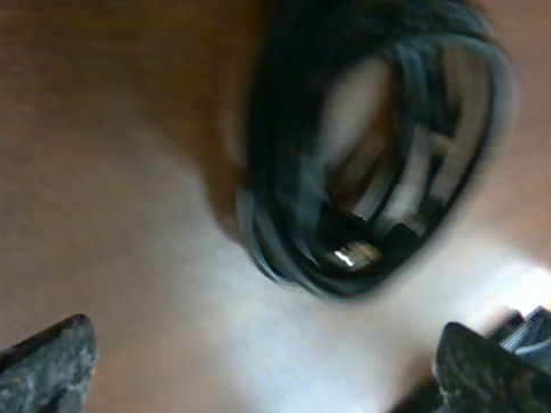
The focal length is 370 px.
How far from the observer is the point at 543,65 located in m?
0.25

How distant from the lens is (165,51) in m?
0.11

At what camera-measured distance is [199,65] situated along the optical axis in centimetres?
12.2

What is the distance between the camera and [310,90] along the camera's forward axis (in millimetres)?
133

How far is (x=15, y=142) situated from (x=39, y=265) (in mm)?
42

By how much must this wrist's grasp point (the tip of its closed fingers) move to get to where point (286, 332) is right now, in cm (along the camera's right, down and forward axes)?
(0.8, 4.1, 12.8)

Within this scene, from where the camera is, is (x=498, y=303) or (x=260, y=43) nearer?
(x=260, y=43)

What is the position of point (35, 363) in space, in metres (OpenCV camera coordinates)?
(-0.046, 0.030, 0.070)

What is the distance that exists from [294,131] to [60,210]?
0.08m

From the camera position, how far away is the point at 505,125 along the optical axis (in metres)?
0.26

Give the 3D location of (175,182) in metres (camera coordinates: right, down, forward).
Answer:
(-0.037, -0.009, 0.136)

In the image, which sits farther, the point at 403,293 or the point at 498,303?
the point at 498,303

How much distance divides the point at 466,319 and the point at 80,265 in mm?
429

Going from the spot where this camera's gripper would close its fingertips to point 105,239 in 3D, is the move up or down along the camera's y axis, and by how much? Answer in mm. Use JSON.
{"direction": "up", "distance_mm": 22}

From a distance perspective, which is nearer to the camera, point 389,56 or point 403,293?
point 389,56

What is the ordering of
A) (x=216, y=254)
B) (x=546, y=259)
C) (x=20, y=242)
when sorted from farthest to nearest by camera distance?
(x=546, y=259)
(x=216, y=254)
(x=20, y=242)

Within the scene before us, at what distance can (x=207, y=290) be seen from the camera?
17.1cm

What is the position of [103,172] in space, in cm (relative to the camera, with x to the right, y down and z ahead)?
(-5.6, -1.1, 12.0)

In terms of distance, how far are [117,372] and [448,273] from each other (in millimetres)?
276

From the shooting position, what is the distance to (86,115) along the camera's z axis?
11.0 centimetres

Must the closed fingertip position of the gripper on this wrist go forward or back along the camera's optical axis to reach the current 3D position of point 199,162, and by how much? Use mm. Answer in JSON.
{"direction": "forward", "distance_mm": 43}

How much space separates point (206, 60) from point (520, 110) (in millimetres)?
245

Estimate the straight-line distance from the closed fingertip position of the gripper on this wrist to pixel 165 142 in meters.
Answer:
0.07

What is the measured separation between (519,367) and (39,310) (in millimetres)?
142

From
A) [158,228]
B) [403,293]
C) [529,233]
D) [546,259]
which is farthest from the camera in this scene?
[546,259]

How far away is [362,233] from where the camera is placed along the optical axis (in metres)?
0.19

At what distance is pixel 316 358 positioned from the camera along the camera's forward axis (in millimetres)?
261
